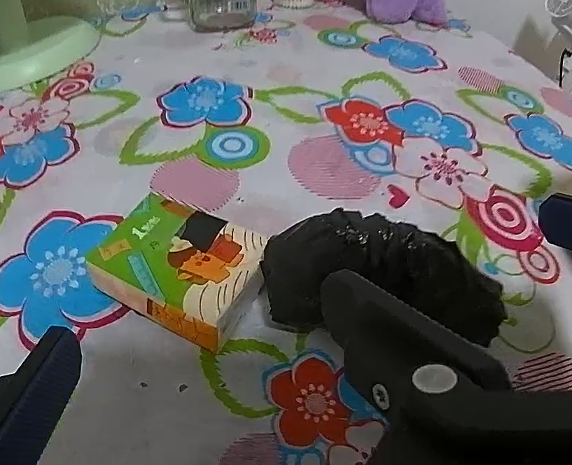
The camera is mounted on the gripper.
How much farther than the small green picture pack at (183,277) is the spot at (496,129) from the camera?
About 14.4 cm
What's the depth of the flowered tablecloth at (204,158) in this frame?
About 27.0 cm
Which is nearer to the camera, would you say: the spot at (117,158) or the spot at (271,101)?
The spot at (117,158)
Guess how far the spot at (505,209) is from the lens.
About 25.1 cm
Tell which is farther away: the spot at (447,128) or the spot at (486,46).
The spot at (486,46)
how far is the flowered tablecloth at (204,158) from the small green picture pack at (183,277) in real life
About 11.8 cm
